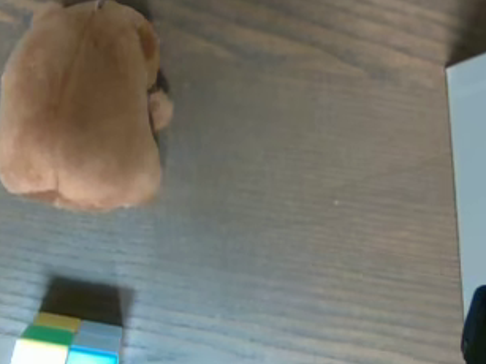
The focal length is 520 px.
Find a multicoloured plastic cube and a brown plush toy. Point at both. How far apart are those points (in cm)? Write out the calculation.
Multicoloured plastic cube: at (64, 361), depth ~ 25.3 cm
Brown plush toy: at (86, 108), depth ~ 23.0 cm
Offset across the image ~ 12.5 cm
Depth offset = 25.3 - 23.0 = 2.3 cm
Straight-line distance = sqrt(offset across the image**2 + depth offset**2) = sqrt(12.5**2 + 2.3**2) = 12.7 cm
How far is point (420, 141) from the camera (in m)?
0.34
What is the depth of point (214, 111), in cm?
32.1
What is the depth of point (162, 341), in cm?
30.5
